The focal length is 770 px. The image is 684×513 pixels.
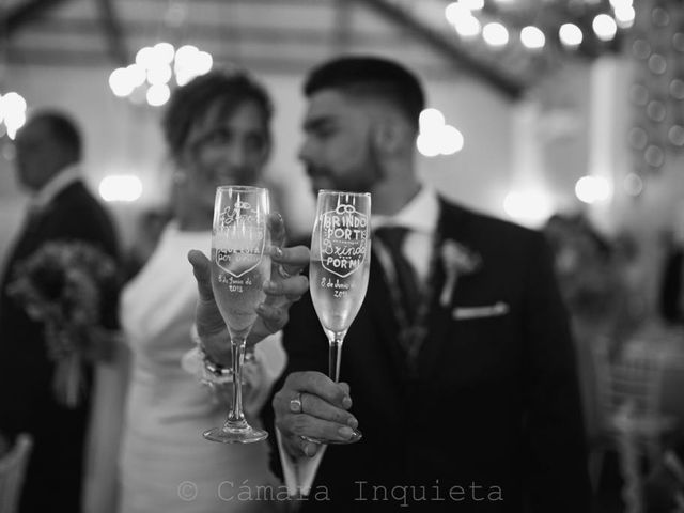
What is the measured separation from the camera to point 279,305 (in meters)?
1.06

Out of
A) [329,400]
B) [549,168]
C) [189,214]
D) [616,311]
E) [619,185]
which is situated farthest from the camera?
[549,168]

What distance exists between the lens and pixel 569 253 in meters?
3.88

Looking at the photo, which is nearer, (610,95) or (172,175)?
(172,175)

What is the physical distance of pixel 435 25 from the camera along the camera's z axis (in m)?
13.1

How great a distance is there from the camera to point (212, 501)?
5.79 feet

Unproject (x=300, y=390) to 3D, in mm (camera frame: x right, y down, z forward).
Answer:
(-57, 186, 1062)

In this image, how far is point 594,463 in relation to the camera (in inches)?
191

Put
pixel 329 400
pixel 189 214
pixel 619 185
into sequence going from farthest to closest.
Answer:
pixel 619 185 > pixel 189 214 > pixel 329 400

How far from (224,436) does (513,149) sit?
13.8 meters

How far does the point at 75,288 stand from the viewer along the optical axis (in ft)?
8.52

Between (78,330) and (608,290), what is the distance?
2466mm

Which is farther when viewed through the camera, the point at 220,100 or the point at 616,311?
the point at 616,311

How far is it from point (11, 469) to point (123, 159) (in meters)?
12.3

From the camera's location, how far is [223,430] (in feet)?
3.42

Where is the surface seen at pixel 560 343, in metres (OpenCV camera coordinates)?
(0.50, 0.20, 1.75)

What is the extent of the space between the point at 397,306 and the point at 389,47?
1208cm

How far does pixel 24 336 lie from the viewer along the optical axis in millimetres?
3039

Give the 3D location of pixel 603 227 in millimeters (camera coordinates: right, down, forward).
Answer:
(3402, -383, 9992)

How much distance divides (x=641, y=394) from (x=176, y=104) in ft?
13.4

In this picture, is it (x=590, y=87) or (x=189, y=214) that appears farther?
(x=590, y=87)

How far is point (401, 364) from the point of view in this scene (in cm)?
160

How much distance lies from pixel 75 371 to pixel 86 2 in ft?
37.1
